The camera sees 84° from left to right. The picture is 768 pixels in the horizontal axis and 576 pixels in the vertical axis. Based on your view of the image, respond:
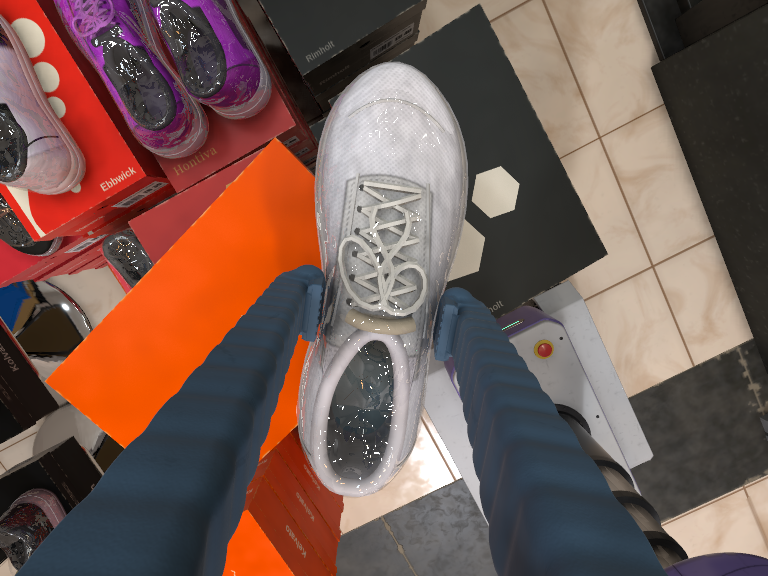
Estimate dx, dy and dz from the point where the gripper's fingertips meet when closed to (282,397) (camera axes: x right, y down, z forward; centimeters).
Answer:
(-10.4, 9.9, 14.6)

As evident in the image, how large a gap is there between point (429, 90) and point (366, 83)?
0.04m

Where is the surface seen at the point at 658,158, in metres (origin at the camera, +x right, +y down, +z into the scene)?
(0.758, -0.358, 1.177)

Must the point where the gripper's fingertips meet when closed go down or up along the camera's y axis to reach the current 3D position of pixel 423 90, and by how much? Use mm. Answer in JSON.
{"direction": "up", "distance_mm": 152}

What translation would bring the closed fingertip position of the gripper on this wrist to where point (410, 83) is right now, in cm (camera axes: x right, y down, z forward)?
(2.1, -15.6, -1.2)

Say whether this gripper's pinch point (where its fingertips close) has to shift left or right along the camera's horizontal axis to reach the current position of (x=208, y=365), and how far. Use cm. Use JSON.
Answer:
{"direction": "left", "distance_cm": 5.1}

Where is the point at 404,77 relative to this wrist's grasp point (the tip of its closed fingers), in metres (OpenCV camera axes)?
(0.017, -0.160, -0.012)

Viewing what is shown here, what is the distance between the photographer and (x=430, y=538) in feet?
4.48

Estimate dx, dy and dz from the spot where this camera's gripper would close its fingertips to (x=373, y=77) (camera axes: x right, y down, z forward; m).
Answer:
(-0.004, -0.160, -0.011)

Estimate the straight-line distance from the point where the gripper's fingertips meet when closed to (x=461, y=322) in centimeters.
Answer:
6.8

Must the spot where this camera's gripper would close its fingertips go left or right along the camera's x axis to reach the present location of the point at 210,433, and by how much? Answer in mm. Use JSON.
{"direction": "left", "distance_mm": 36}

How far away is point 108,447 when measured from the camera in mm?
1250

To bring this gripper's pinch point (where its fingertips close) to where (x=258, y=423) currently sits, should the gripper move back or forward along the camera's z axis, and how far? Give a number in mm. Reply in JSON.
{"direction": "back", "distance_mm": 182}

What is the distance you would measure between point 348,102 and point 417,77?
1.98 inches

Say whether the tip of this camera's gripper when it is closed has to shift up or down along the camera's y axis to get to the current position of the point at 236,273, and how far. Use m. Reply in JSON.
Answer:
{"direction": "up", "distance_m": 0.031}

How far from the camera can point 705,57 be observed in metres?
0.97

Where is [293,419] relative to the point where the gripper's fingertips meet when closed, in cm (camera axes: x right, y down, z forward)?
(-9.3, 12.4, 15.1)

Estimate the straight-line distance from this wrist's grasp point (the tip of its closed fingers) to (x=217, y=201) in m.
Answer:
0.22

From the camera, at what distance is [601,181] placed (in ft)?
3.89
